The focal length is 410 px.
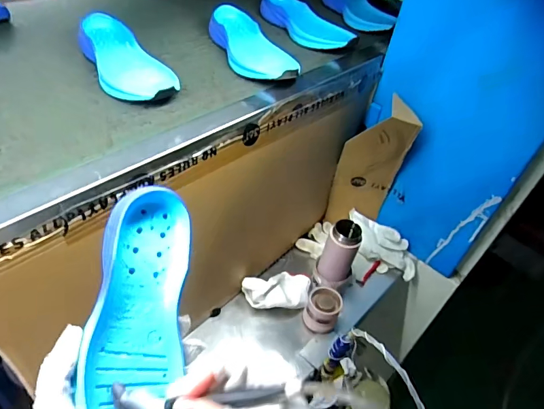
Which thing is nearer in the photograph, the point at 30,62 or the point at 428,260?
the point at 30,62

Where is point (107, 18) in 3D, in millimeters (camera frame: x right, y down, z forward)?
(-274, -309, 681)

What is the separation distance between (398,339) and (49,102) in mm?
1022

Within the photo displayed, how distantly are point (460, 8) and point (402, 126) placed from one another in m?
0.21

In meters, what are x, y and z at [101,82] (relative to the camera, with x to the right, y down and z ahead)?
(-0.241, -0.172, 0.574)

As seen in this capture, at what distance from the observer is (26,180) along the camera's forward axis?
44.0cm

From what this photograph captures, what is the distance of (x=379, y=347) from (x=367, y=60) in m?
0.53

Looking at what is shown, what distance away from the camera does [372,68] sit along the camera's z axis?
2.567 feet

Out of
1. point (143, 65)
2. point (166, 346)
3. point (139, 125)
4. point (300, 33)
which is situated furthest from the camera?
point (300, 33)

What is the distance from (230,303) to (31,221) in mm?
509

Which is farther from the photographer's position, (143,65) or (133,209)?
(143,65)

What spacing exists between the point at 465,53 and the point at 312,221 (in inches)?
18.79

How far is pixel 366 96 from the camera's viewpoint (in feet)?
2.74

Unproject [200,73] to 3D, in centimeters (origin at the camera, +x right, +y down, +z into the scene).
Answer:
(-11.7, -21.4, 66.8)

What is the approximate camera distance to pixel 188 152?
1.726ft

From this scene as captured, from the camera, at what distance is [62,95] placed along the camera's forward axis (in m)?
0.57

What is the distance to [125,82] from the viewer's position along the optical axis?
22.26 inches

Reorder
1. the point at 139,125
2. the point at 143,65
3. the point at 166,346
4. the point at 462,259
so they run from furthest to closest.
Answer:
the point at 462,259 → the point at 143,65 → the point at 139,125 → the point at 166,346

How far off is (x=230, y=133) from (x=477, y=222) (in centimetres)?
56.3

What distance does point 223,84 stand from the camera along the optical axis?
648 millimetres

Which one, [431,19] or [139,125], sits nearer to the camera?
[139,125]

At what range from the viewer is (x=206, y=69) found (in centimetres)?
67.9

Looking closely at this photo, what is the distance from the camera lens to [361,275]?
0.92m
